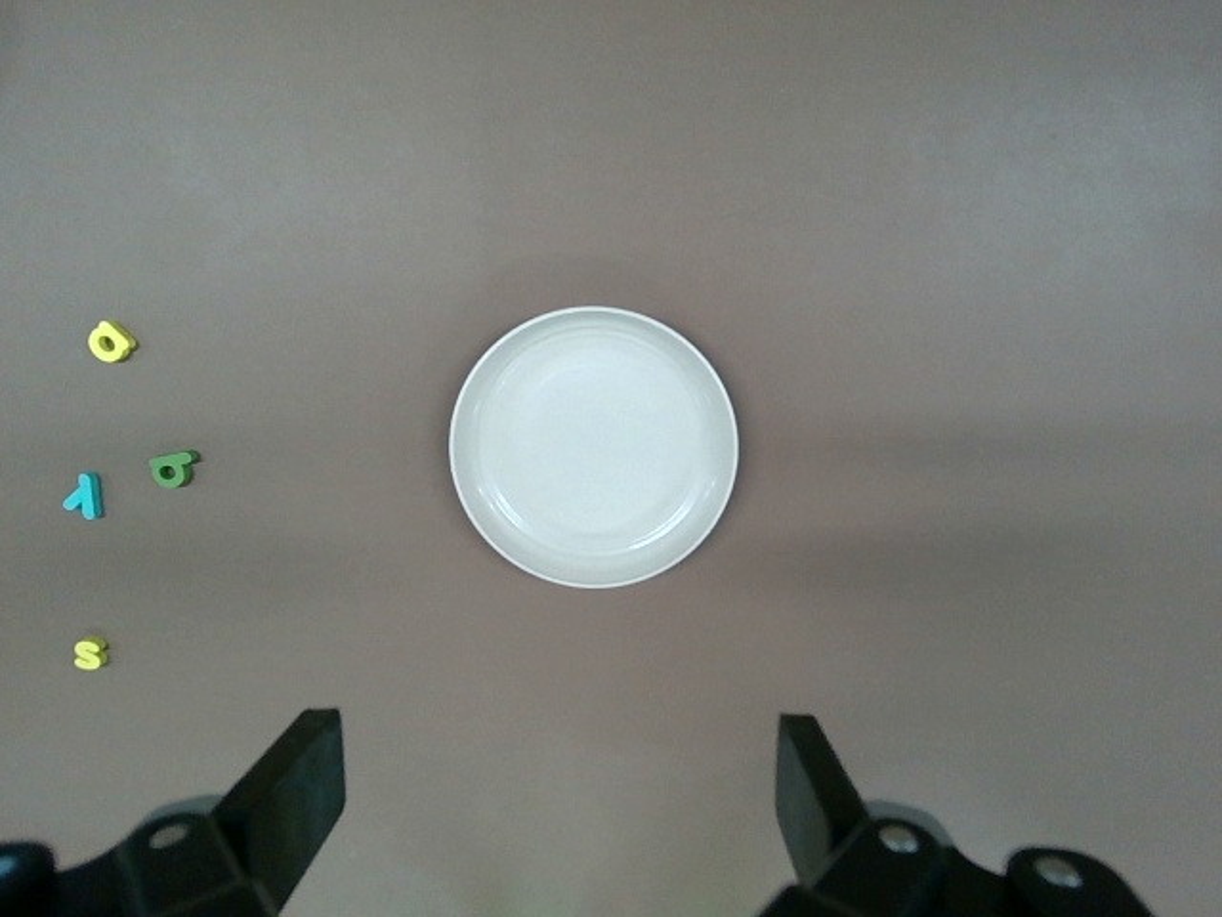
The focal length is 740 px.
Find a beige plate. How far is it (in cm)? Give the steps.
Pixel: (592, 446)
Opposite edges: (449, 447), (739, 447)
Size in the image = 739 - 449 = 290 px
Real size: about 20.0 cm
Depth = focal length * real size / size in the image = 740 * 20.0 / 290 = 51.0 cm
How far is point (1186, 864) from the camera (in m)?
0.600
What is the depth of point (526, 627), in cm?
56.6
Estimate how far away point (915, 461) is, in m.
0.528
